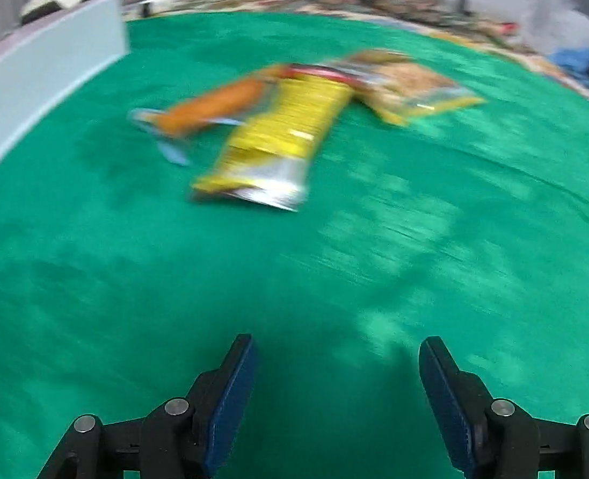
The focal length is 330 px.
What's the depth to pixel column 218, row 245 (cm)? The z-distance from the camera to pixel column 218, row 245 is 17.0 centimetres.
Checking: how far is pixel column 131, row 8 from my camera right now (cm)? Measured from the camera, pixel column 131, row 8 is 103.8 centimetres away.
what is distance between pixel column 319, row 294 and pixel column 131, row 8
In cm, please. The direct distance between pixel column 319, row 294 and pixel column 131, row 8 works out to 153.5 centimetres.
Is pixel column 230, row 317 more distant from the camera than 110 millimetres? Yep
